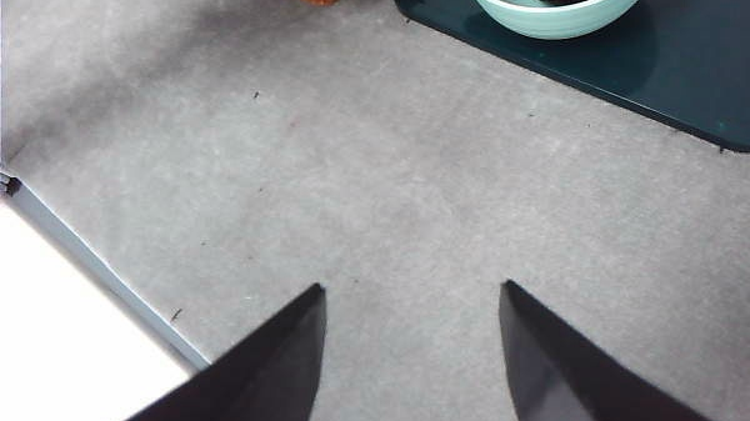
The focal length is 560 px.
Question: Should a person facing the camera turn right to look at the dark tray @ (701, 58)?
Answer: no

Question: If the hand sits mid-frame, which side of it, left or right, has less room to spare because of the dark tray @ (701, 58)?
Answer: right

